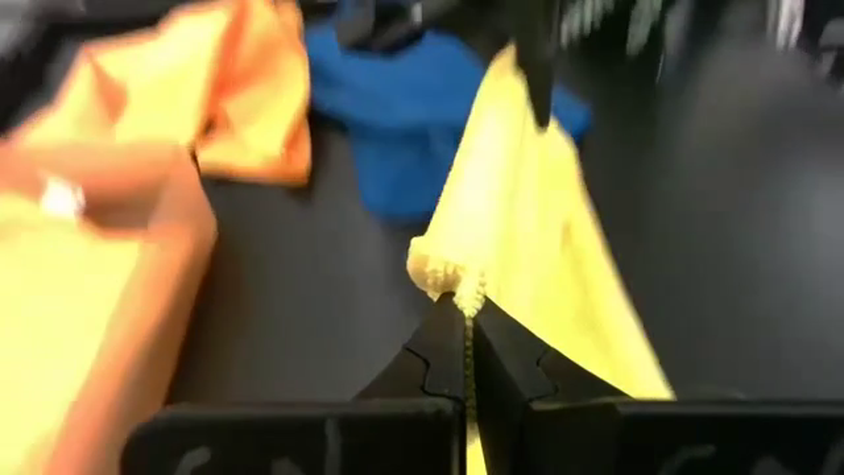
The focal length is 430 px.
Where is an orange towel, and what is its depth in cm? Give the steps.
Pixel: (194, 83)
Edges: (60, 92), (309, 92)
Size in the image = 309 - 60 = 249 px
Physical size: about 20.1 cm
Distance from the camera = focal length * physical size / size in the image = 430 * 20.1 / 249 = 34.7 cm
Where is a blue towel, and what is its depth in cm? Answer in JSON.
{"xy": [400, 96], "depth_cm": 35.3}
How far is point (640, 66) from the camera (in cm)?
38.1
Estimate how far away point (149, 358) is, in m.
0.222
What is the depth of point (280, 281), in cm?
27.9
